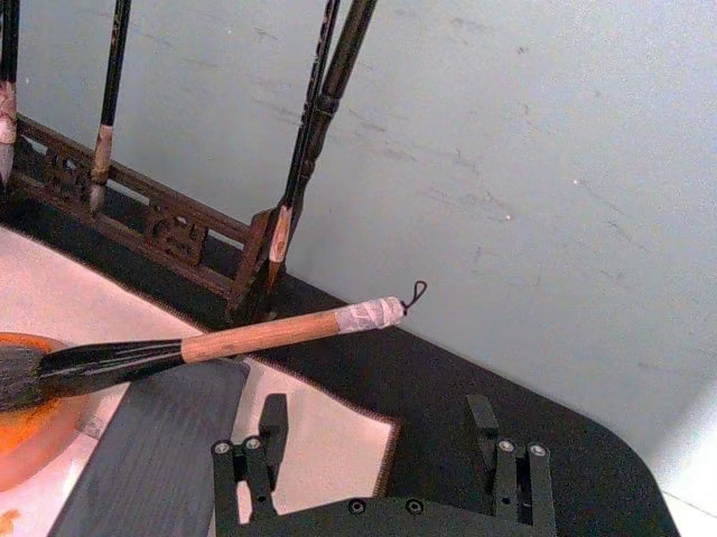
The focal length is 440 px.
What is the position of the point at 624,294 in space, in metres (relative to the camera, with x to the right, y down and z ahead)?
(0.249, 0.024, 0.406)

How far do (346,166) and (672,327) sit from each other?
341 millimetres

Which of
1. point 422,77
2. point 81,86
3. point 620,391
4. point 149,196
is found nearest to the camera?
point 149,196

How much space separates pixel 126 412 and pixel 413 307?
305 mm

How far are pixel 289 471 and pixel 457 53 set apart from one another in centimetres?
35.1

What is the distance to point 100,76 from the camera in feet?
1.560

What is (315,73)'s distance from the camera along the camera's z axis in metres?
0.244

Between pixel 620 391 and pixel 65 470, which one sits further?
pixel 620 391

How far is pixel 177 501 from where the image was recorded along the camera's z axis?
0.661 ft

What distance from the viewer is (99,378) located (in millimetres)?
237

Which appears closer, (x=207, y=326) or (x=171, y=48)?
(x=207, y=326)

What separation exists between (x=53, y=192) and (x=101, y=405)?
178 mm

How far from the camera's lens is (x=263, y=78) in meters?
0.427

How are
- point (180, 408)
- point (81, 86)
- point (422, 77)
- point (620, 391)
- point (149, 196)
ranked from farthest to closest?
point (81, 86) → point (620, 391) → point (422, 77) → point (149, 196) → point (180, 408)

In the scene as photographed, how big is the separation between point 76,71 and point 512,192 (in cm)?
48.1

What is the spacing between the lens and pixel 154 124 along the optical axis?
478 millimetres

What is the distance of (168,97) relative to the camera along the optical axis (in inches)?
18.19

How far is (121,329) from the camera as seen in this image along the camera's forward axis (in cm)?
32.7

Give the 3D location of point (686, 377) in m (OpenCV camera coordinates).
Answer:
(0.315, 0.104, 0.417)

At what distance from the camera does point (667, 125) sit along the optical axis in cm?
35.1

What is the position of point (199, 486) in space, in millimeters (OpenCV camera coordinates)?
(-75, 104, 210)

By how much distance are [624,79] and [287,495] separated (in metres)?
0.392
